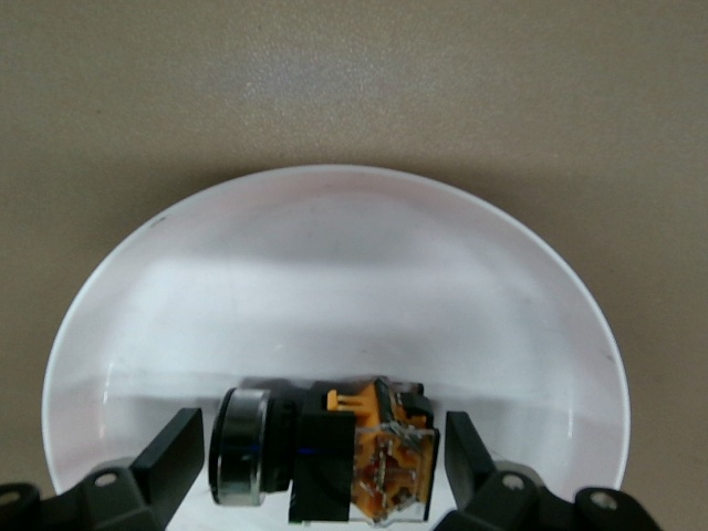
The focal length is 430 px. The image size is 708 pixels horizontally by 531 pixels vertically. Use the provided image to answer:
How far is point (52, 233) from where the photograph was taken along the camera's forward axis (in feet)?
0.444

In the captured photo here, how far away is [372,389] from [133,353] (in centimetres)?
8.0

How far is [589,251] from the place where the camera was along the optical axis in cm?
13.7

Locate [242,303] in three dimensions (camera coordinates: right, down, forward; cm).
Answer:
(-3.7, 1.2, 13.9)

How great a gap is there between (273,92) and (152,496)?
117 mm

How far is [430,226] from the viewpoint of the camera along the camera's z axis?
0.129 metres

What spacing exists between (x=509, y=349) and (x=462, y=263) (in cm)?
3.4

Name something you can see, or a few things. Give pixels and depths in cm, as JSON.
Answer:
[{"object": "orange switch", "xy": [382, 466], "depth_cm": 12.7}]

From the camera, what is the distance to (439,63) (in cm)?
12.3

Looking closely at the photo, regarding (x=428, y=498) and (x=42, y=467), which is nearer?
(x=428, y=498)

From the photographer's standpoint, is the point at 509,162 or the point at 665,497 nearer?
the point at 509,162

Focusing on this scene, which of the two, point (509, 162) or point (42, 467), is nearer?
point (509, 162)

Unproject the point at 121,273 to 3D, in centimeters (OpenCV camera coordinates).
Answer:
(-6.7, 0.2, 12.2)

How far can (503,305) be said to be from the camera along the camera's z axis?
13.7 centimetres

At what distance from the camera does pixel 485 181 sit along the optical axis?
0.132 m

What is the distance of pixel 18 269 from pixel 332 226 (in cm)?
10.4

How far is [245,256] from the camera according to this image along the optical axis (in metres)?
0.134

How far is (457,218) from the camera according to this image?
123 millimetres
